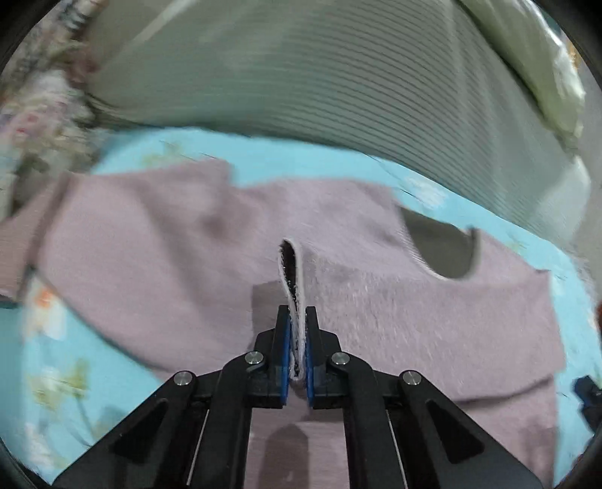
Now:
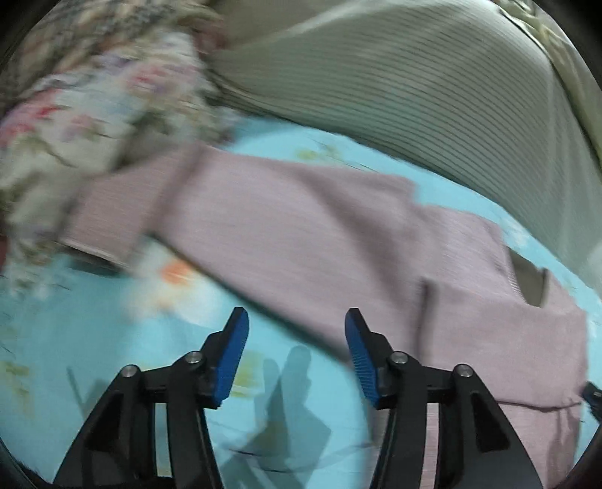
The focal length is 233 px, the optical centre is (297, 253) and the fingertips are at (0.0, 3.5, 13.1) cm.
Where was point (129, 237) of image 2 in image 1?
[15, 274]
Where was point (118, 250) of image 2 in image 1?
[9, 286]
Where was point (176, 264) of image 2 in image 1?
[44, 290]
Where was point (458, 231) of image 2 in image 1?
[316, 203]
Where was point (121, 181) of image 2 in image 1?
[11, 226]
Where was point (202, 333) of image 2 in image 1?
[56, 345]
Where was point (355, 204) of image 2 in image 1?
[163, 202]
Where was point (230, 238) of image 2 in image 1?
[70, 261]
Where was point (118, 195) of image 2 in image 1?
[9, 239]
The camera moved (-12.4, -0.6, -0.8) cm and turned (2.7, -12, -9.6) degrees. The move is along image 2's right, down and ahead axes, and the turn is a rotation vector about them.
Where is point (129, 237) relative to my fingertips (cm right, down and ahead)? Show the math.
In image 1: (15, 274)
Lens distortion: too large to triangulate
Depth ≈ 16.3 cm
Right of the camera ≈ -14.5 cm
Down from the camera ≈ -1.4 cm
Offset = (right, down, depth) - fingertips = (-14.5, -1.4, 16.3) - (0.0, 3.5, 13.1) = (-14.5, -4.9, 3.2) cm
Between the fingers? no
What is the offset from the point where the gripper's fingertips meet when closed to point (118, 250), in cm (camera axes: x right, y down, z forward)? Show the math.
In image 1: (9, 286)
Lens distortion: too large to triangulate
Depth ≈ 15.3 cm
Right of the camera ≈ -15.1 cm
Down from the camera ≈ -0.3 cm
Offset = (right, down, depth) - fingertips = (-15.1, -0.3, 15.3) - (0.0, 3.5, 13.1) = (-15.1, -3.8, 2.2) cm
Between the fingers? no
